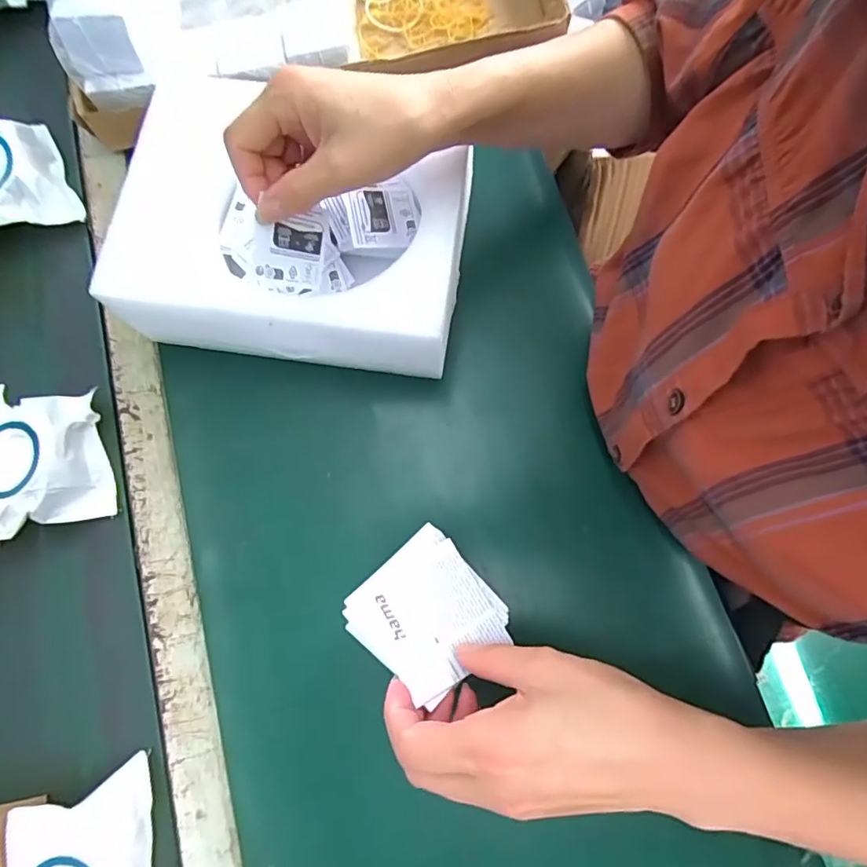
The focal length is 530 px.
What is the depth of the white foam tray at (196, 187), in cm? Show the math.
Endpoints: (117, 199), (462, 251)
Actual size: about 26.0 cm
Size in pixels = sqrt((462 - 117)^2 + (251 - 199)^2) = 349 px
Depth = focal length * actual size / size in pixels = 530 * 26.0 / 349 = 39.5 cm
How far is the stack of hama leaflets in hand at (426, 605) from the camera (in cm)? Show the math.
Endpoints: (373, 574), (466, 677)
Actual size: about 8.5 cm
Size in pixels = sqrt((466 - 373)^2 + (677 - 574)^2) = 139 px
Depth = focal length * actual size / size in pixels = 530 * 8.5 / 139 = 32.4 cm
